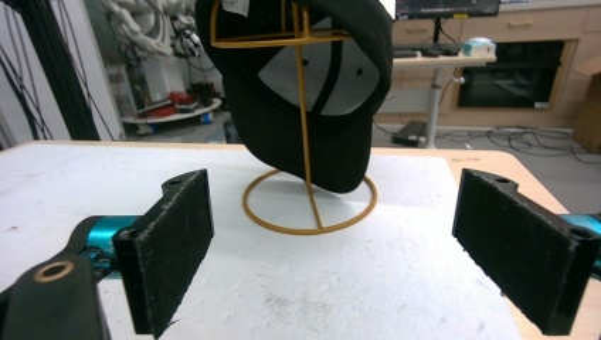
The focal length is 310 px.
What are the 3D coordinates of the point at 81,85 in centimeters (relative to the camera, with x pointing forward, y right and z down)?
(128.1, -91.8, -35.2)

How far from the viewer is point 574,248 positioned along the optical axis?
0.205 feet

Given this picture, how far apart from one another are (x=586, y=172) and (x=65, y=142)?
7.497 feet

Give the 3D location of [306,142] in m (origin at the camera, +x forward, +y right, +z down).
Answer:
(0.343, 0.007, -0.030)

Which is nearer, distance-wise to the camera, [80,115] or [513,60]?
[80,115]

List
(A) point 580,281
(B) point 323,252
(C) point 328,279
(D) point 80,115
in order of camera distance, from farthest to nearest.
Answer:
1. (D) point 80,115
2. (B) point 323,252
3. (C) point 328,279
4. (A) point 580,281

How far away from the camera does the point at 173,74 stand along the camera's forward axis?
296.7cm

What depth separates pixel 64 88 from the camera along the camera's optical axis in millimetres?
1242

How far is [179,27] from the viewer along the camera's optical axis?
9.318 feet

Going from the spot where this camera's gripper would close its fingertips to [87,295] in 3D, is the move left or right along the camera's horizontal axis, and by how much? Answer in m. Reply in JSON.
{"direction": "left", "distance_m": 0.044}

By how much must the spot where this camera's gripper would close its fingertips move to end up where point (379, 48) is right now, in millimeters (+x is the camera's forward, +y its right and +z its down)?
(111, 48, -94)

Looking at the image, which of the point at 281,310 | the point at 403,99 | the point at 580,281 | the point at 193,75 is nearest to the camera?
the point at 580,281

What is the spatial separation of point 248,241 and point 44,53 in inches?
54.92

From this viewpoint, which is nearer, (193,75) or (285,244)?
(285,244)

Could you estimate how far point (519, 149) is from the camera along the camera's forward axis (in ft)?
6.473

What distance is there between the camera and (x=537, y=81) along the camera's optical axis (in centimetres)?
217.2

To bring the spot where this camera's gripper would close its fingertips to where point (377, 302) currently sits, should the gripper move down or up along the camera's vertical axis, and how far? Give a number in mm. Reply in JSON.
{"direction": "down", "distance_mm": 91}

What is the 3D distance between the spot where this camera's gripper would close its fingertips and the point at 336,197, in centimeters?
25.0

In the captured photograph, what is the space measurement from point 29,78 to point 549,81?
293.7cm

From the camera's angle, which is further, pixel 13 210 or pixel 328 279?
pixel 13 210

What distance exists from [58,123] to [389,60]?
1.684 metres

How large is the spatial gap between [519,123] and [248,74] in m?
2.580

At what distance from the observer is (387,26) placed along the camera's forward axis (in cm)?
24.3

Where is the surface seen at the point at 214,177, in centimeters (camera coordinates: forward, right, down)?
(43.1, -12.0, 1.2)

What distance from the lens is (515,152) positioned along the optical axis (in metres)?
1.943

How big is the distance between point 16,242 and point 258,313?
0.940 ft

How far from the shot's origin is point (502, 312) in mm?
210
